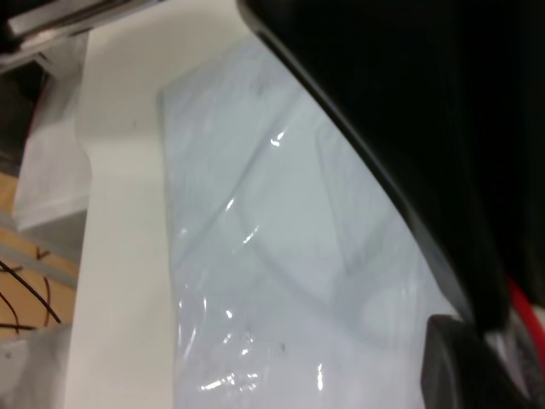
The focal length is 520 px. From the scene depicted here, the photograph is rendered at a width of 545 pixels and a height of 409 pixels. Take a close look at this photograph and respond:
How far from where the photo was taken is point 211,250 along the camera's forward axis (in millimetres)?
305

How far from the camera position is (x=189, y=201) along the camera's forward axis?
331 millimetres

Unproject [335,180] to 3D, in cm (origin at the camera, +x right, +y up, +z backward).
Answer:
(3.8, 1.6, -28.7)

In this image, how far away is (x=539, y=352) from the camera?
0.349 feet

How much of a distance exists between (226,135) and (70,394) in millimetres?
184

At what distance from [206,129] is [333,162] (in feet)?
0.335

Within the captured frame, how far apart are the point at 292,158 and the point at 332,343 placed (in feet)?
0.370

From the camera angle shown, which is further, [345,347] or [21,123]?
[21,123]

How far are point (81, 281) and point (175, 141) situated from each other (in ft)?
0.370

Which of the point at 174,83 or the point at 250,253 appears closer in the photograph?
the point at 250,253

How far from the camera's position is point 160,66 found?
1.330ft

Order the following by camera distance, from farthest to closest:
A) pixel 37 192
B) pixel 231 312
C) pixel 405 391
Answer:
pixel 37 192 → pixel 231 312 → pixel 405 391

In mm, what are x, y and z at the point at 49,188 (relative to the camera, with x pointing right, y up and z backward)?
(-365, 34, -876)

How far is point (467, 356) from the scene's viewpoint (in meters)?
0.102

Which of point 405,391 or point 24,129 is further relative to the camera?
point 24,129

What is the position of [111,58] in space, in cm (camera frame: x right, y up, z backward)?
(-13.2, 12.7, -44.0)

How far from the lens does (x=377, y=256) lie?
0.255m

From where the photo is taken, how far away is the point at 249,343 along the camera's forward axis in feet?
0.877

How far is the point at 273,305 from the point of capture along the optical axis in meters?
0.270

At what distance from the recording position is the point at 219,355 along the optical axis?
0.894 ft

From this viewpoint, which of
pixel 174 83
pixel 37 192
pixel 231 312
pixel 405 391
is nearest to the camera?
pixel 405 391

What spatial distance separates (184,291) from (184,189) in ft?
0.232

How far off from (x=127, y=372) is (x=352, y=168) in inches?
6.74
